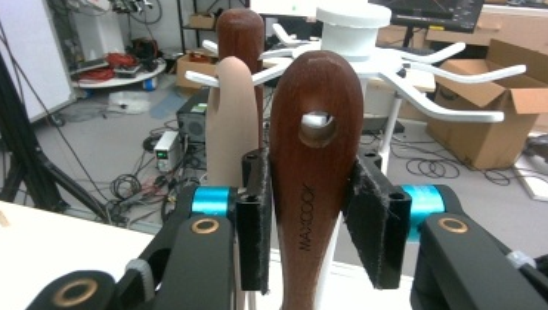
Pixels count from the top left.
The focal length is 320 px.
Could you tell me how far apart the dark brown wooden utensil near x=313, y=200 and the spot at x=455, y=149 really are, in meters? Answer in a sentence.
The distance separating the dark brown wooden utensil near x=313, y=200 and the spot at x=455, y=149 is roughly 2.241 m.

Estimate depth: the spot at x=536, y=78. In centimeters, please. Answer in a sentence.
Along the camera's viewing axis, the spot at x=536, y=78 is 173.0 cm out.

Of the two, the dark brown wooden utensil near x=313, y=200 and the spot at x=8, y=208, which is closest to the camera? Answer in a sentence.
The nearer to the camera, of the dark brown wooden utensil near x=313, y=200 and the spot at x=8, y=208, is the dark brown wooden utensil near x=313, y=200.

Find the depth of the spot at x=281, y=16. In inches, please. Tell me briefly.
The spot at x=281, y=16 sits 64.6 in from the camera.

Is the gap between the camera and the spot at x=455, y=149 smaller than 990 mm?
no

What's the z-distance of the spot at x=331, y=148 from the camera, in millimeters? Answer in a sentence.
In camera coordinates, the spot at x=331, y=148 has a depth of 89 mm.

